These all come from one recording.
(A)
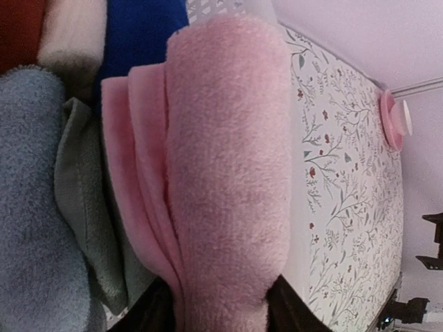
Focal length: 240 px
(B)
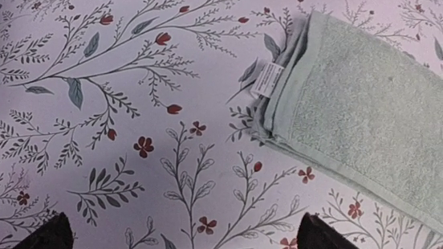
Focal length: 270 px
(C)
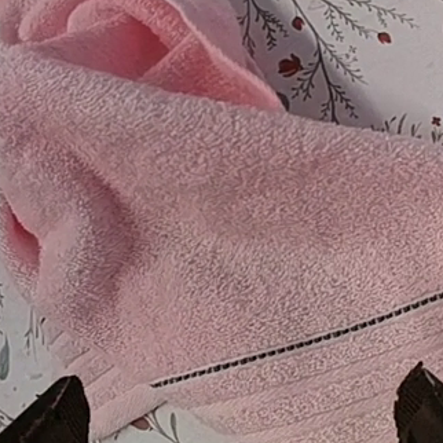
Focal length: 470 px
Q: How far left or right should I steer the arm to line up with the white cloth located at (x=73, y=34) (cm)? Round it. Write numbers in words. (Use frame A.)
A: eight centimetres left
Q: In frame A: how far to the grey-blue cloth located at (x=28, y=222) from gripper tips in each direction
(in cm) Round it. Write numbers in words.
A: eight centimetres left, three centimetres up, zero centimetres back
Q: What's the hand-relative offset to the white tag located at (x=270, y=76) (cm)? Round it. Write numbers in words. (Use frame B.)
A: seven centimetres right, one centimetre up, fourteen centimetres forward
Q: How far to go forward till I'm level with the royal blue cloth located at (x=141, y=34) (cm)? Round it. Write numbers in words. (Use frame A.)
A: seven centimetres
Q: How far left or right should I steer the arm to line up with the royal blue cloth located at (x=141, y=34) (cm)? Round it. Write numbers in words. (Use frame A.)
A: four centimetres left
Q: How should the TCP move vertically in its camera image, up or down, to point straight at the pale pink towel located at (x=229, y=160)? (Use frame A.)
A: up
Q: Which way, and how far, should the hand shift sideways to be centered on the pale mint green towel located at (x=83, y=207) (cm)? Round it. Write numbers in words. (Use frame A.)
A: six centimetres left
